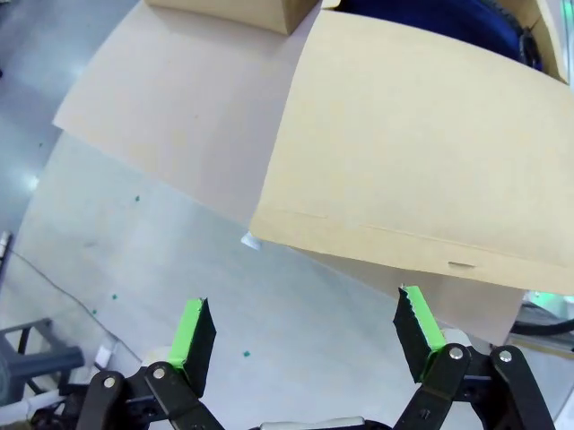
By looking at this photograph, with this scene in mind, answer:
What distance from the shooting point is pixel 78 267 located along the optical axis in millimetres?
1146

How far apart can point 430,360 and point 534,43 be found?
30.7 cm

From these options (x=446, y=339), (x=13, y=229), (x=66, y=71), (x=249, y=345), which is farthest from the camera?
(x=66, y=71)

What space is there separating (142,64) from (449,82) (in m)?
0.34

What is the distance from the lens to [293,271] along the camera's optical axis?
1065 mm

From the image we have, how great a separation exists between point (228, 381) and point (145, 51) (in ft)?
3.36

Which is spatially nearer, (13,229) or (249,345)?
(249,345)

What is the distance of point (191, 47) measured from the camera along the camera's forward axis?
340 mm

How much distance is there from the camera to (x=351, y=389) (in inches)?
38.29

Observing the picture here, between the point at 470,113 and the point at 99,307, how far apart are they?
133.0 cm

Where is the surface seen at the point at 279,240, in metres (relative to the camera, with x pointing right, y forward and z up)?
(-0.004, 0.170, -0.011)

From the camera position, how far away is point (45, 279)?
3.787ft

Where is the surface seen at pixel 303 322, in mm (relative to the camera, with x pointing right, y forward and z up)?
(53, 1032, -338)

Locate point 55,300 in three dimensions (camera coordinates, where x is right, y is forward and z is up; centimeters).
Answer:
(-100.9, 112.9, -35.0)

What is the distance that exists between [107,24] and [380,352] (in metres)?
2.17

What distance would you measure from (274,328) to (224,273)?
0.823ft

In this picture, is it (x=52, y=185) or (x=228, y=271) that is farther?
(x=52, y=185)

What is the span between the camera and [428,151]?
17.9cm

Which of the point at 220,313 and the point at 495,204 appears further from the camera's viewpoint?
the point at 220,313

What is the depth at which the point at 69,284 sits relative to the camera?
113.7 cm

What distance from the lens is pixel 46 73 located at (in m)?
1.45

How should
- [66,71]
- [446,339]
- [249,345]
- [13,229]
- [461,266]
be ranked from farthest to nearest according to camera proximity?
[66,71]
[13,229]
[249,345]
[461,266]
[446,339]

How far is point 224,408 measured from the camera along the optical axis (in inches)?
39.37
